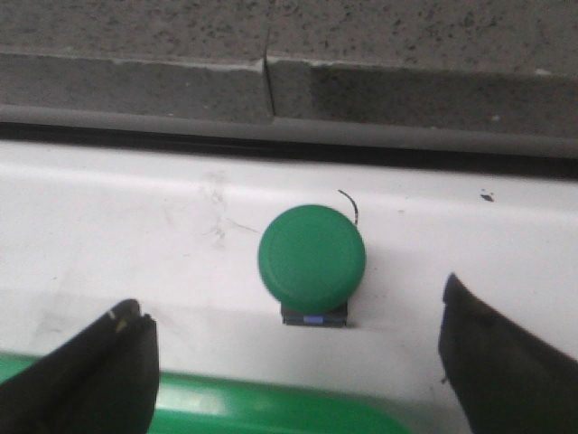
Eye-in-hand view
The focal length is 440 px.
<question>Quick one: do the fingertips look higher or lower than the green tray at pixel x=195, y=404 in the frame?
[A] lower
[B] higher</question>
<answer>B</answer>
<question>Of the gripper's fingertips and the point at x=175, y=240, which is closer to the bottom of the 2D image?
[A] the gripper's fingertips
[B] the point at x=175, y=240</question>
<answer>A</answer>
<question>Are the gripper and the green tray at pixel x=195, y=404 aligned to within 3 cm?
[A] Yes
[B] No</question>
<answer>B</answer>
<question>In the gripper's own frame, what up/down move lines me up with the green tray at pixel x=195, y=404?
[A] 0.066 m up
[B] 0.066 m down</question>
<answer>B</answer>
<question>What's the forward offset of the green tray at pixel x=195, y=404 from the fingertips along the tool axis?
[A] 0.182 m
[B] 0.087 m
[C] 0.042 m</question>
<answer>C</answer>
